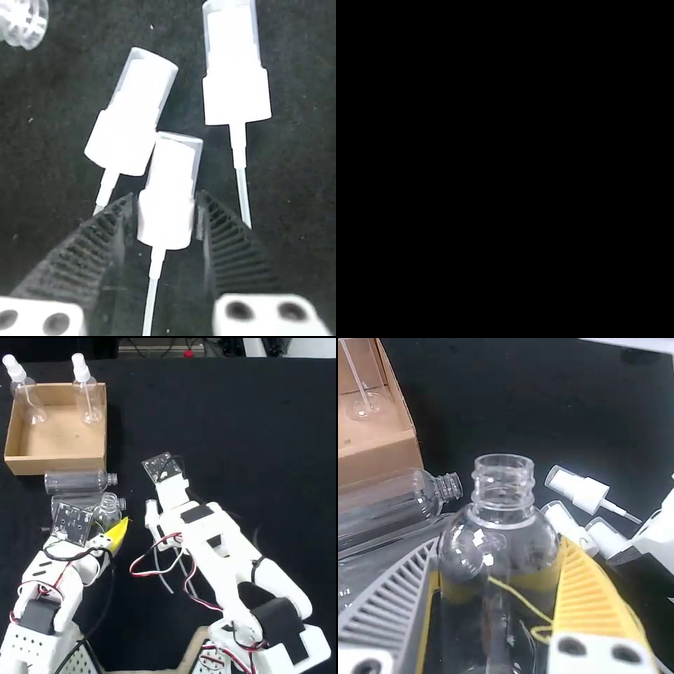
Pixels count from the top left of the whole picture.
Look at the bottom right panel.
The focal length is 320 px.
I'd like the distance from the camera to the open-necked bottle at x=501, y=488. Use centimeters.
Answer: About 10.4 centimeters.
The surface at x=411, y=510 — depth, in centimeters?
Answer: Around 20.3 centimeters.
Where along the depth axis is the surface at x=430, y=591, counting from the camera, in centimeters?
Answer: It's 10.8 centimeters away.
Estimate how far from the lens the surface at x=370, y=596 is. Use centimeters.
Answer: Looks like 9.2 centimeters.
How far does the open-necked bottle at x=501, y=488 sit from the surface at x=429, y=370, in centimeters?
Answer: Somewhere around 30.9 centimeters.
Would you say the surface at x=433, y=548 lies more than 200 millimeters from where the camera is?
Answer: no
